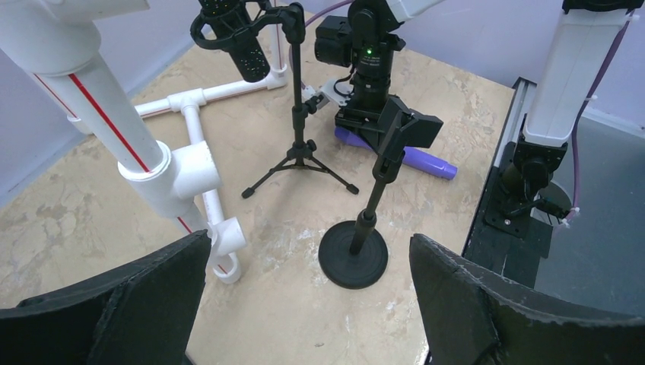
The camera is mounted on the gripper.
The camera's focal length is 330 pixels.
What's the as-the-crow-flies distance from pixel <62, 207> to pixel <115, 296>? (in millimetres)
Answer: 604
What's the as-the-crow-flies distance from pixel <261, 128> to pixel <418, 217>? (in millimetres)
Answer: 342
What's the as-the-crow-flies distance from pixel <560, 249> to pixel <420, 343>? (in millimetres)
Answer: 293
